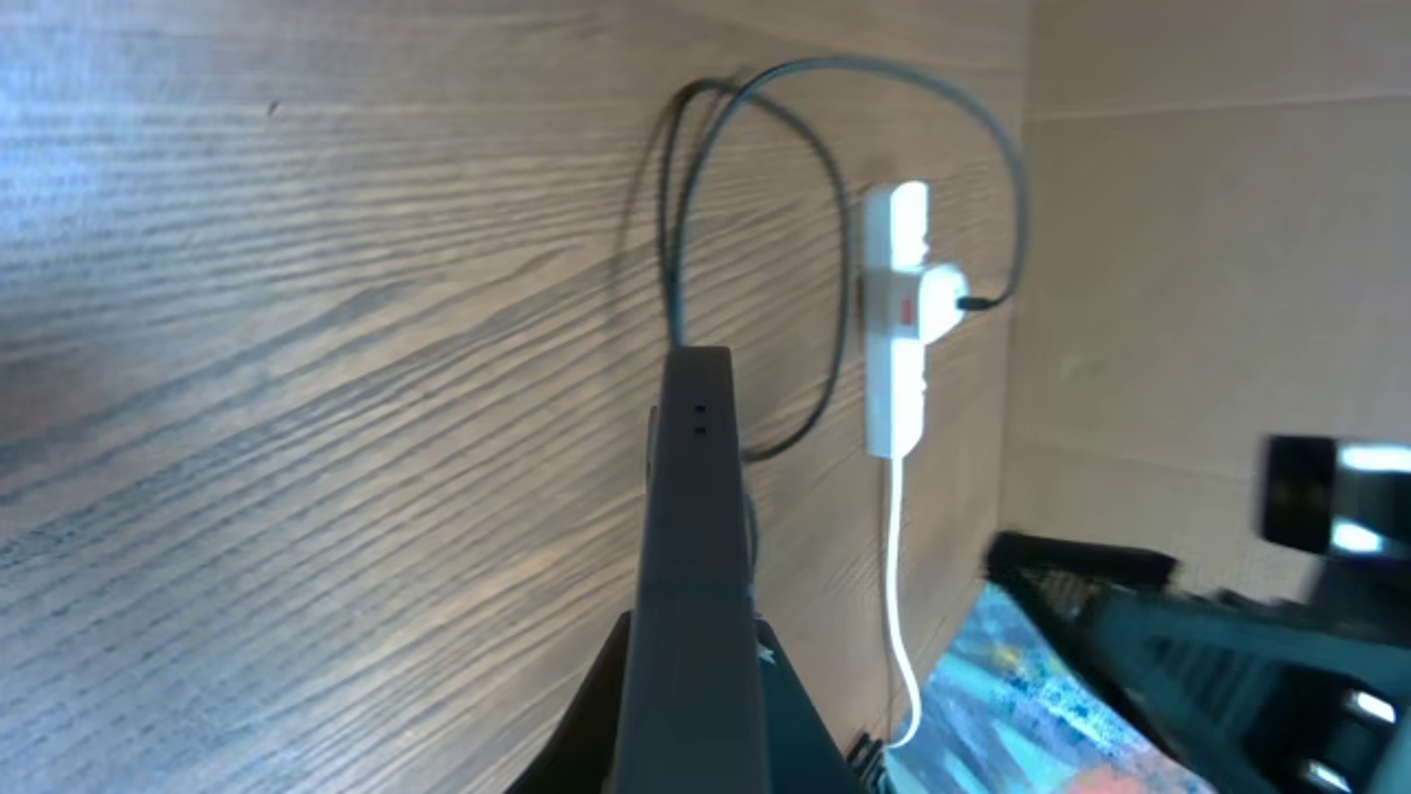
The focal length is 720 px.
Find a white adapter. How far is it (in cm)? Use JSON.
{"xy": [913, 290], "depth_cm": 48.7}
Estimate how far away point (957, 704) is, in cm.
112.4
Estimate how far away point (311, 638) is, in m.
0.231
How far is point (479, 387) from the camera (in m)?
0.269
